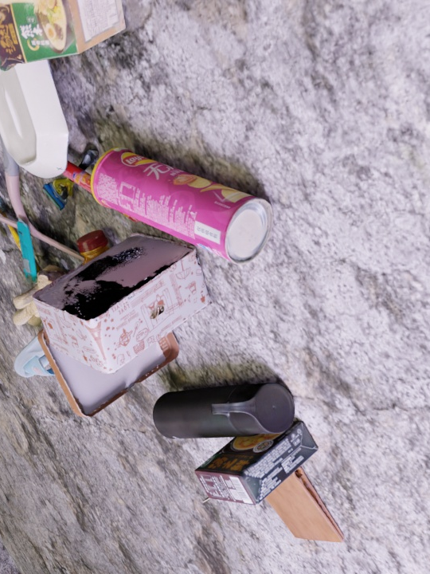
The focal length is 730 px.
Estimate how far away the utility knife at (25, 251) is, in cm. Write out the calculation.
Edges: (22, 221), (32, 282)
Physical size across the view: about 9.9 cm
Apparent size = sqrt((32 - 22)^2 + (282 - 221)^2) = 62 px
Distance from the camera = focal length * physical size / apparent size = 730 * 9.9 / 62 = 116.6 cm
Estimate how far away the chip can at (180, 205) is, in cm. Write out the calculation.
Edges: (92, 173), (268, 237)
Physical size across the view: about 20.1 cm
Apparent size = sqrt((268 - 92)^2 + (237 - 173)^2) = 187 px
Distance from the camera = focal length * physical size / apparent size = 730 * 20.1 / 187 = 78.5 cm
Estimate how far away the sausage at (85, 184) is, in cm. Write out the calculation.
Edges: (66, 165), (139, 221)
Physical size across the view: about 11.6 cm
Apparent size = sqrt((139 - 66)^2 + (221 - 165)^2) = 92 px
Distance from the camera = focal length * physical size / apparent size = 730 * 11.6 / 92 = 92.0 cm
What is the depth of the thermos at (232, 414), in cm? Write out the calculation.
Edges: (152, 416), (294, 406)
Physical size across the view: about 18.4 cm
Apparent size = sqrt((294 - 152)^2 + (416 - 406)^2) = 142 px
Distance from the camera = focal length * physical size / apparent size = 730 * 18.4 / 142 = 94.6 cm
